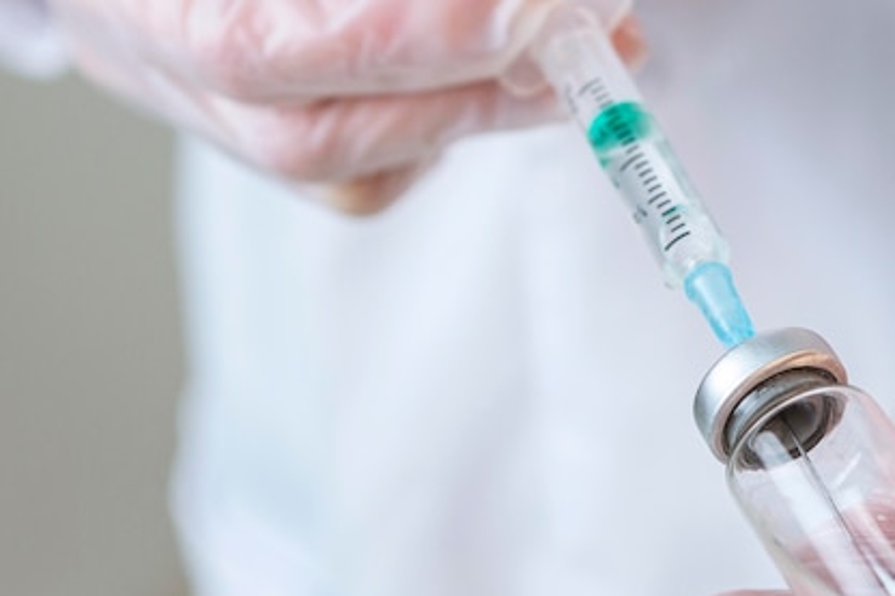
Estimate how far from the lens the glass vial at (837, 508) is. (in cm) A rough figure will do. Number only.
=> 37
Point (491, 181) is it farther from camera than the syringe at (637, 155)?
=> yes
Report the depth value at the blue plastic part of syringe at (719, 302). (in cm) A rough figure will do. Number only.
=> 39
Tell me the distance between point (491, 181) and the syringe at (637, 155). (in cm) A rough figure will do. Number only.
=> 7
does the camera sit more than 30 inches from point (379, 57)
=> no
